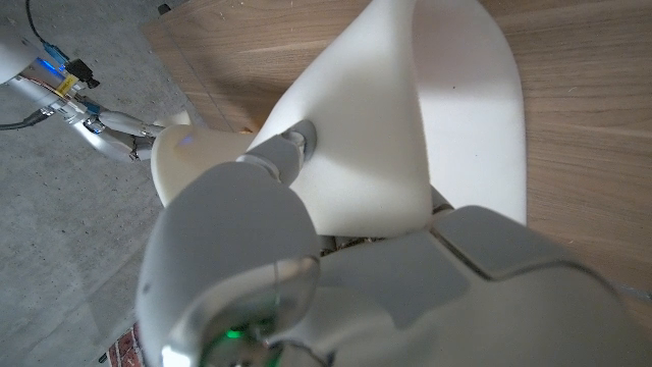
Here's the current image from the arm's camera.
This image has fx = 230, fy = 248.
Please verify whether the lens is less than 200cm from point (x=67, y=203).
yes

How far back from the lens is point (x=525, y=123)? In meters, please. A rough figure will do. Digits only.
0.27

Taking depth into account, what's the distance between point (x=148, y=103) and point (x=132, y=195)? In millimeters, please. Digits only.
326

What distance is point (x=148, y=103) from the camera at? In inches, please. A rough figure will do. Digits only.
33

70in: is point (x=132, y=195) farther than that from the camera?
no

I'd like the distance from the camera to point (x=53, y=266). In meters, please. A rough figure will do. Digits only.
0.76

